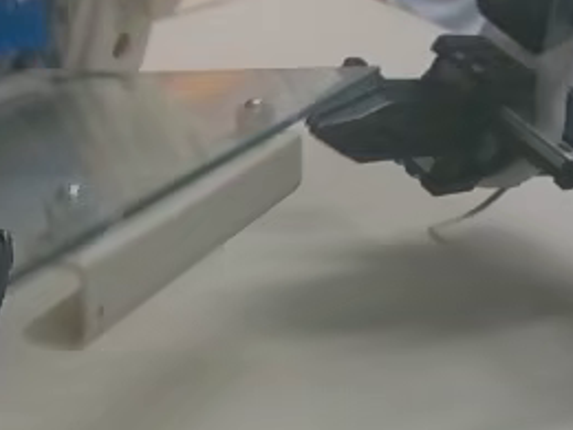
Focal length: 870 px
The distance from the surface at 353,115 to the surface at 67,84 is 0.116 meters.
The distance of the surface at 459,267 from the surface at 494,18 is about 0.121 meters.
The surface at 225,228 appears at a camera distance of 0.375 meters.
